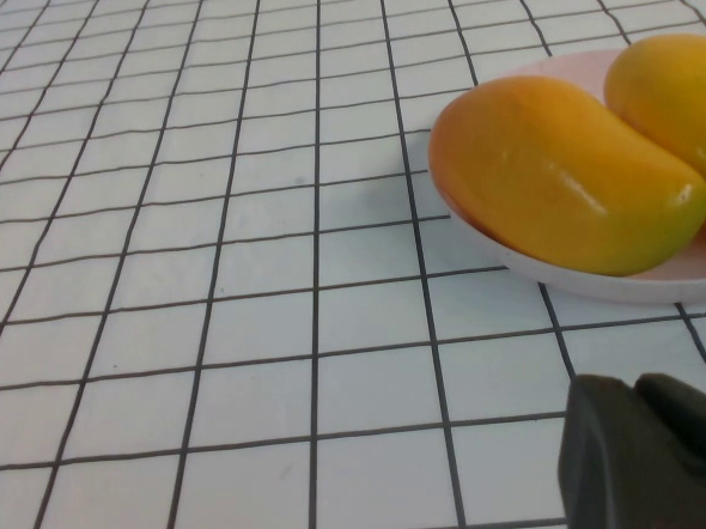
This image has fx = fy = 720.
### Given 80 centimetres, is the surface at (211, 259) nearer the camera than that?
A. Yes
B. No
A. Yes

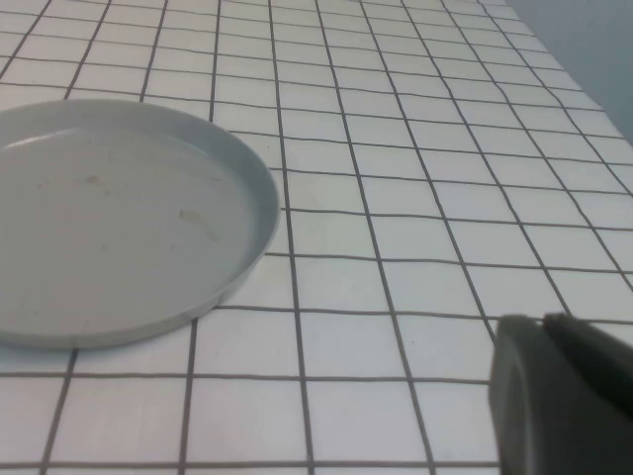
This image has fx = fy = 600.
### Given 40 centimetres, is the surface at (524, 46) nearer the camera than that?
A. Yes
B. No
B. No

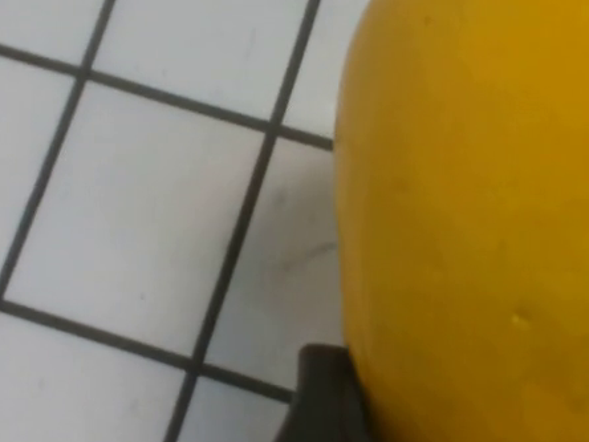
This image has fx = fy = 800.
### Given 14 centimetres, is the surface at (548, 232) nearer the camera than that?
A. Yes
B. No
A. Yes

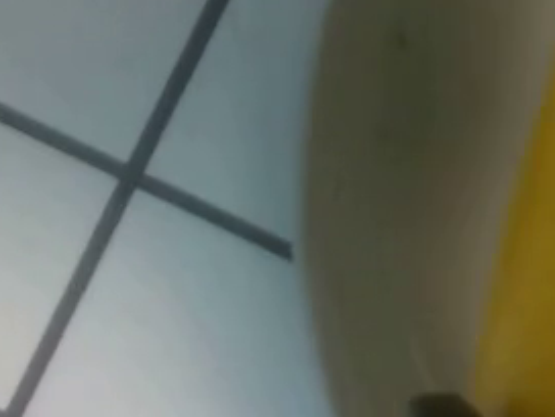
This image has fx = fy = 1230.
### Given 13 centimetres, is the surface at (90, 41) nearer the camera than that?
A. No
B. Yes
A. No

